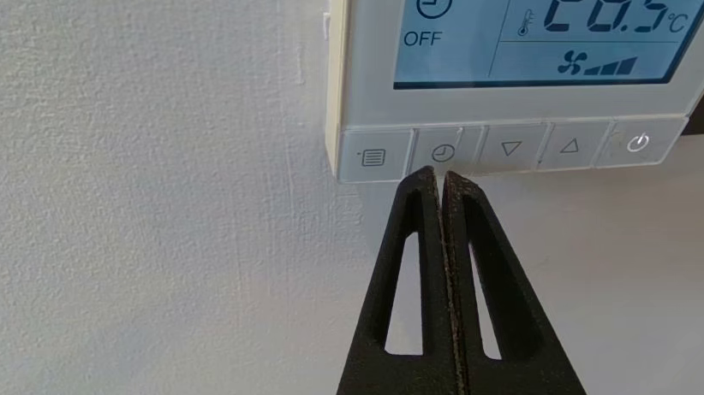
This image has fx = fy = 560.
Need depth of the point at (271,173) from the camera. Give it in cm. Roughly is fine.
Approx. 14 centimeters
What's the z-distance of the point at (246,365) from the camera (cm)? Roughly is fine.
Approx. 20 centimeters
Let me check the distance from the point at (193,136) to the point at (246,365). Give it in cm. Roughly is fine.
Approx. 10 centimeters
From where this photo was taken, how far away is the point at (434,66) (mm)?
Approx. 107 millimeters
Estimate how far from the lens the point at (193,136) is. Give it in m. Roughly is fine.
Approx. 0.13 meters
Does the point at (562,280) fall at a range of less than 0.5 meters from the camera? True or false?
True
